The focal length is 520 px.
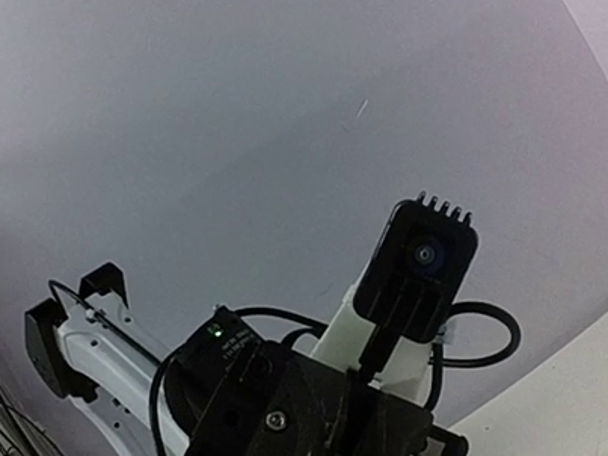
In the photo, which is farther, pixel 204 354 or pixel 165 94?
pixel 165 94

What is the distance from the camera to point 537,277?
719 millimetres

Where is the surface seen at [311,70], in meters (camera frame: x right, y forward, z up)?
(0.010, 0.687, 0.215)

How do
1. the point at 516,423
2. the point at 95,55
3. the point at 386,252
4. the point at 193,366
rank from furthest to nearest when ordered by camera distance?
1. the point at 95,55
2. the point at 516,423
3. the point at 193,366
4. the point at 386,252

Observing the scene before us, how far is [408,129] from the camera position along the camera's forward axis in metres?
0.699

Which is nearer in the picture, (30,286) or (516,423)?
(516,423)

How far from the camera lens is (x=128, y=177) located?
0.679 m

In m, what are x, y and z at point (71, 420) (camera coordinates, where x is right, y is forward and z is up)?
(-0.349, 0.691, -0.287)

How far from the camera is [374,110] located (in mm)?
695

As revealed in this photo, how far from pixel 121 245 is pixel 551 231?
0.621 meters

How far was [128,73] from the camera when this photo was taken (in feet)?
2.201

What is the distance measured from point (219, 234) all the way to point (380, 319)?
51.9 cm

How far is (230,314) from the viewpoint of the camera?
0.289m

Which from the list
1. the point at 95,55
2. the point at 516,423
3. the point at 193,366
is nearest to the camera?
the point at 193,366

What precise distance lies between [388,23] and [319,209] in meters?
0.281

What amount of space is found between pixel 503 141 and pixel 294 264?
13.69 inches

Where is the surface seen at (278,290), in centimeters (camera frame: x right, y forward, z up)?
(-3.5, 69.9, -8.5)

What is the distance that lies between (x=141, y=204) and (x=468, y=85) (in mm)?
488

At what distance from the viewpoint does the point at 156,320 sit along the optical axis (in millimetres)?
690

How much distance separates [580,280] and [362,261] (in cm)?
34.8

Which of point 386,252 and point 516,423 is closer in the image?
point 386,252

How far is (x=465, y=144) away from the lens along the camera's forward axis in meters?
0.705

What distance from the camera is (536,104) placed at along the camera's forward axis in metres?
0.709
